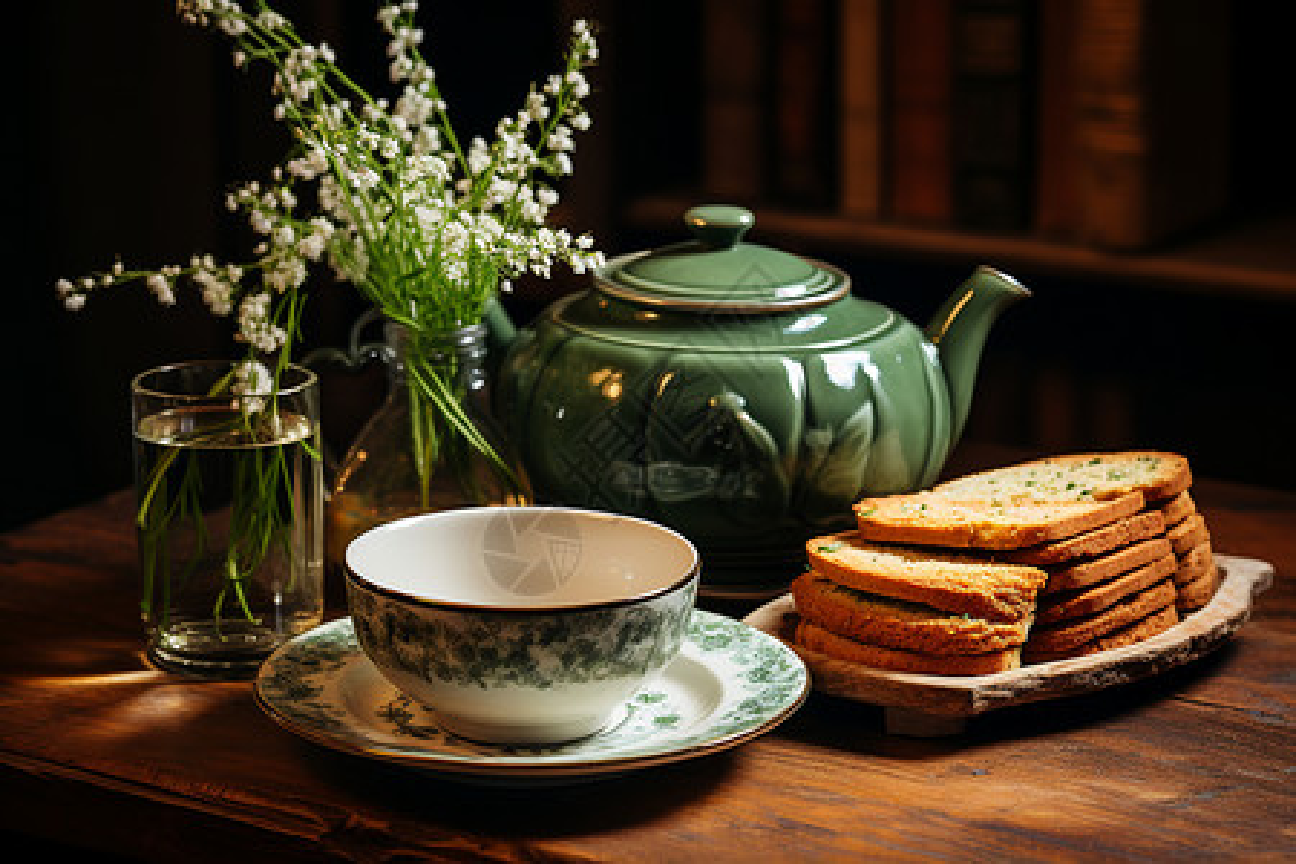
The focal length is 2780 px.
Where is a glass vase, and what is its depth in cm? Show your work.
Pixel: (226, 514)
Endpoints: (226, 361), (226, 675)
Size in pixels = 675 - 361 = 314 px
Real size ≈ 10.6 cm
Distance from the camera = focal length * real size / size in pixels = 2780 * 10.6 / 314 = 93.8 cm
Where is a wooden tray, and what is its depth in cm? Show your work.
Pixel: (1026, 684)
Endpoints: (819, 689), (1245, 620)
Size in pixels = sqrt((1245 - 819)^2 + (689 - 620)^2) = 432 px
Real size ≈ 13.7 cm
Distance from the camera = focal length * real size / size in pixels = 2780 * 13.7 / 432 = 88.2 cm
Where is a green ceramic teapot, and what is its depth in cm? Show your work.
Pixel: (738, 396)
Endpoints: (502, 407), (974, 378)
Size in pixels = sqrt((974 - 502)^2 + (407 - 378)^2) = 473 px
Real size ≈ 16.6 cm
Distance from the camera = focal length * real size / size in pixels = 2780 * 16.6 / 473 = 97.6 cm
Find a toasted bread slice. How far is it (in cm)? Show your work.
Pixel: (986, 519)
Endpoints: (859, 522), (1141, 508)
Size in pixels = sqrt((1141 - 859)^2 + (522 - 508)^2) = 282 px
Real size ≈ 9.3 cm
Distance from the camera = focal length * real size / size in pixels = 2780 * 9.3 / 282 = 91.7 cm
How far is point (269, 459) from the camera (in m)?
0.938
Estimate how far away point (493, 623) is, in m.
0.818
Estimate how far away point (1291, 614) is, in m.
1.006
